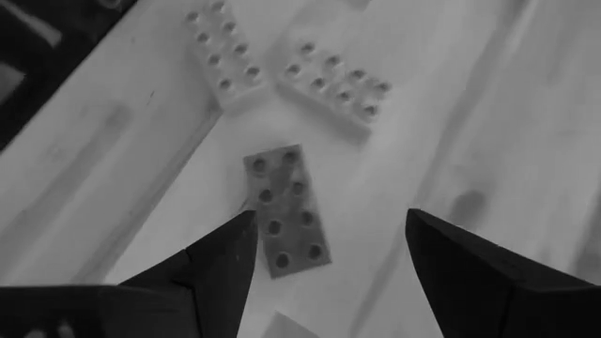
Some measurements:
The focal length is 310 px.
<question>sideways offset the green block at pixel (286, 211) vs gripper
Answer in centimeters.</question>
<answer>Left by 2.1 centimetres</answer>
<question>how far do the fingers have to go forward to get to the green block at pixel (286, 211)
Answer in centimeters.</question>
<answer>4.7 centimetres</answer>
